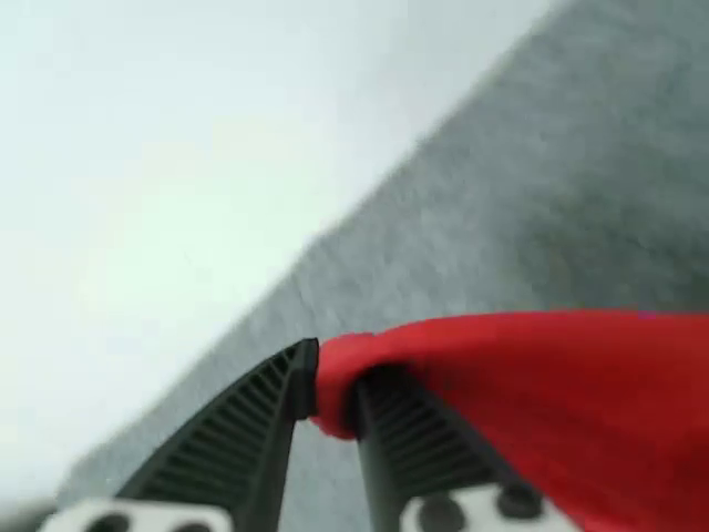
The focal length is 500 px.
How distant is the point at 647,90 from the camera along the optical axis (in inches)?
10.38

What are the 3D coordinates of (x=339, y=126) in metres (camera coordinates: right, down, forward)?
(-0.008, -0.086, 0.307)

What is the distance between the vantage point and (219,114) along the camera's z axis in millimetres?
265

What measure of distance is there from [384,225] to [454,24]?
0.13m

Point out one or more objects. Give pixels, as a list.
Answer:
- red shirt (532, 367)

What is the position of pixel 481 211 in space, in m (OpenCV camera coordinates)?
(0.078, -0.034, 0.303)

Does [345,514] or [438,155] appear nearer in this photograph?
[345,514]

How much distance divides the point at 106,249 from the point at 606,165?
0.29 metres

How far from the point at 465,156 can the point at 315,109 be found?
0.332 feet

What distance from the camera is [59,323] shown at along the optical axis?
32.7cm

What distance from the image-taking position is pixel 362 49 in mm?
275

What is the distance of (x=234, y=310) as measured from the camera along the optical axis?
0.40 metres

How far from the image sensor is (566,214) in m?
0.27

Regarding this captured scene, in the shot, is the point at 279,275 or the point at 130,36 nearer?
the point at 130,36

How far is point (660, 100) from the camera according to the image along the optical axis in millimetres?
258

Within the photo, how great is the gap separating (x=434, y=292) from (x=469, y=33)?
155 millimetres

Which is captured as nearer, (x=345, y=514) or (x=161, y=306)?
(x=345, y=514)

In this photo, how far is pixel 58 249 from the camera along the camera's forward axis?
28.4 centimetres
